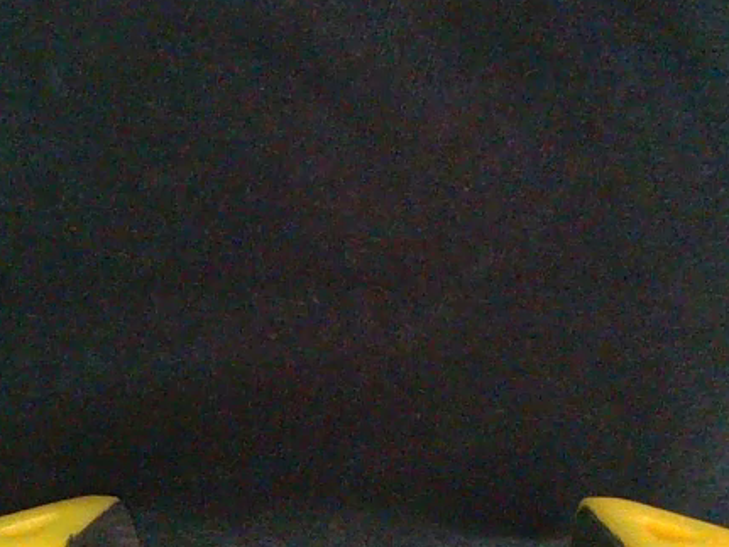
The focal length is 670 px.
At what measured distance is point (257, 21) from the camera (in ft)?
0.288

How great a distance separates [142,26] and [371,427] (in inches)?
2.45

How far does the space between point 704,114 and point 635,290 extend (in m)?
0.026

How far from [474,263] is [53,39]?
63mm

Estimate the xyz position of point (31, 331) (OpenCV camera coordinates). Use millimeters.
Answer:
(-44, 8, 86)

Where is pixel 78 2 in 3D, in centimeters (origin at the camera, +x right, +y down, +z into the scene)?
(-3.6, -3.5, 8.4)

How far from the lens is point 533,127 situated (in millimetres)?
94

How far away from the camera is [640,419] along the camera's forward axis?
0.331 feet

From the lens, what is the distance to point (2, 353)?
8.6 centimetres

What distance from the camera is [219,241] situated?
89 mm

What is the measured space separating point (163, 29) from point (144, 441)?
0.055 m

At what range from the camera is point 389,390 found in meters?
0.095

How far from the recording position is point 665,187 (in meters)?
0.097

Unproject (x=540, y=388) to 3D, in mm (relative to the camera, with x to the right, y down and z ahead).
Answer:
(26, 17, 98)

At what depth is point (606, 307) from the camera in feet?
0.323

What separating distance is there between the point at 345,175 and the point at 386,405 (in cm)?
3.3

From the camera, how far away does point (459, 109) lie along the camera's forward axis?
93mm

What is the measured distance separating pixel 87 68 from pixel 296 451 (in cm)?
5.8
